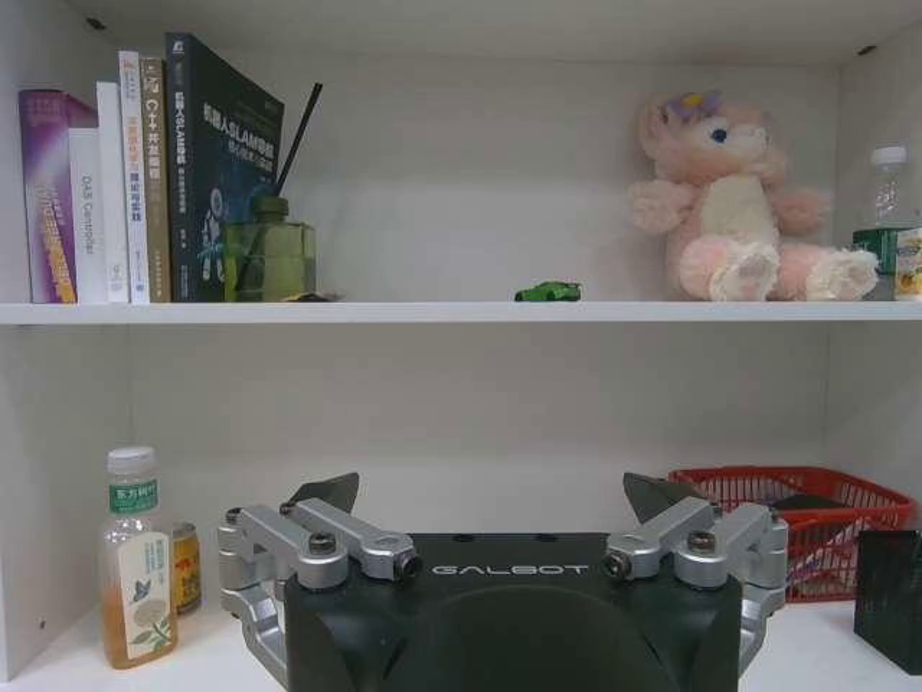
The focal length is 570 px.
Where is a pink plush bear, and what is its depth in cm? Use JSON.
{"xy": [718, 202], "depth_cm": 66.7}
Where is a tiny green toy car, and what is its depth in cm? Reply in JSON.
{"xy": [562, 289], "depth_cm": 62.3}
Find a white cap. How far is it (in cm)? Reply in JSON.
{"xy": [126, 460], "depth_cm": 54.1}
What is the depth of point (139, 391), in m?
0.746
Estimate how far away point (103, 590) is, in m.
0.536
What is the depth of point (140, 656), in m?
0.542
